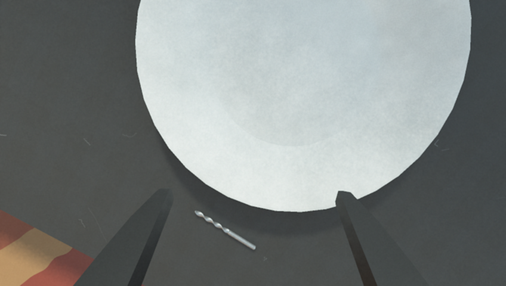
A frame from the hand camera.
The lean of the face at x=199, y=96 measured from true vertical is 71°.
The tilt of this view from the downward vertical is 12°.
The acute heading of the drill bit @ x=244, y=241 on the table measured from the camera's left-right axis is 34°.
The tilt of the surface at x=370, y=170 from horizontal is 27°.
